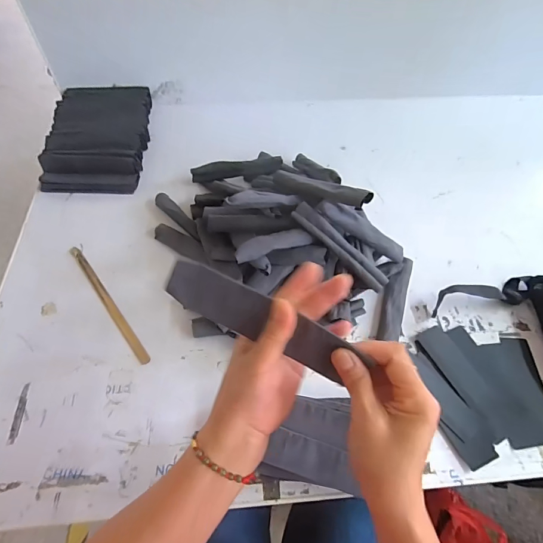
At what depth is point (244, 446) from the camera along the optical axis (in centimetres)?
30.9

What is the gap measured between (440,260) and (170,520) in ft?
1.983

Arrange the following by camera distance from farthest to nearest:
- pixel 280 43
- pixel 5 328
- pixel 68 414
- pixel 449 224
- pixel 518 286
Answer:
1. pixel 280 43
2. pixel 449 224
3. pixel 518 286
4. pixel 5 328
5. pixel 68 414

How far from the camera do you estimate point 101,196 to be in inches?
29.27

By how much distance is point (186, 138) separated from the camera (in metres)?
0.956

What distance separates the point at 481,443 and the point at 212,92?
0.921 metres

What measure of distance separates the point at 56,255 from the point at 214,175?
13.01 inches

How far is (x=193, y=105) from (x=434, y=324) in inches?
30.17

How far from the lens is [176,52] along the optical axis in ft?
2.787

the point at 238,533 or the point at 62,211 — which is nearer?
the point at 238,533

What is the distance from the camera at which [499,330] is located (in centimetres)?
60.8

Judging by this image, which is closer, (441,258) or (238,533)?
(238,533)

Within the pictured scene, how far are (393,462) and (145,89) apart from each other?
36.92 inches

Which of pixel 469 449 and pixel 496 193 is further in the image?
pixel 496 193

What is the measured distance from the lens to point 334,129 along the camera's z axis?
0.928m

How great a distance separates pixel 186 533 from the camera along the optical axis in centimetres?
29.7

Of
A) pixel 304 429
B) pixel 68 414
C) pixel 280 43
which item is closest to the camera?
pixel 304 429

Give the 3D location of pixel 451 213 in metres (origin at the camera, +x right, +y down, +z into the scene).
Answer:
(0.373, -0.121, 0.754)

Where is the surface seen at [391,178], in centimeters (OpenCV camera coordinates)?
(26.7, -20.8, 81.1)

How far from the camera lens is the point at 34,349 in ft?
1.847

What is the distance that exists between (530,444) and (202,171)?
0.718 meters

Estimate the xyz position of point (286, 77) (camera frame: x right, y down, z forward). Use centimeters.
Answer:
(3.9, -49.2, 92.1)

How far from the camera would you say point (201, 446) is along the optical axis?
0.996 feet
